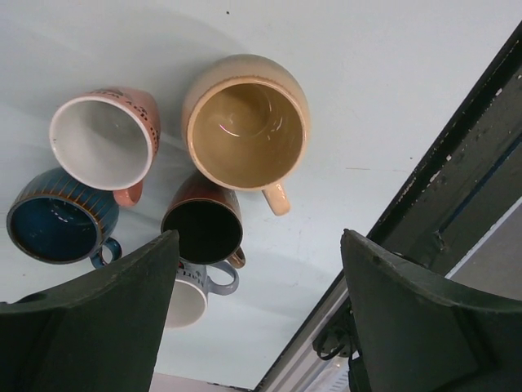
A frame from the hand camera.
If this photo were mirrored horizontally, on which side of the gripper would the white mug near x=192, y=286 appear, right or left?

right

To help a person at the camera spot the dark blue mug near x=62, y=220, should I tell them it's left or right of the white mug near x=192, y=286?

left

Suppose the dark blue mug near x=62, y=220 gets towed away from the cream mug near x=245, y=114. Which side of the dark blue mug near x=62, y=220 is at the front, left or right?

left

